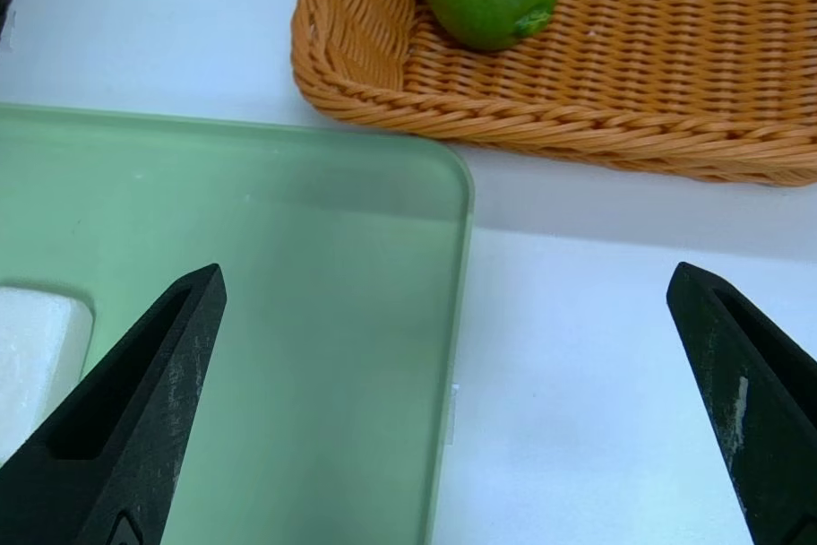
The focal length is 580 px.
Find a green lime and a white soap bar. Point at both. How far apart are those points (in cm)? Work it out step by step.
Green lime: pixel (489, 9), depth ≈ 28.3 cm
White soap bar: pixel (10, 372), depth ≈ 28.8 cm
Gap in the image plane ≈ 29.7 cm
Depth gap = 28.8 − 28.3 = 0.5 cm
Straight-line distance = √(gap in the image plane² + depth gap²) = √(29.7² + 0.5²) = 29.7 cm
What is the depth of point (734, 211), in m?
0.30
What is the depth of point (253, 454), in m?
0.29
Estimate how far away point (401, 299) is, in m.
0.31
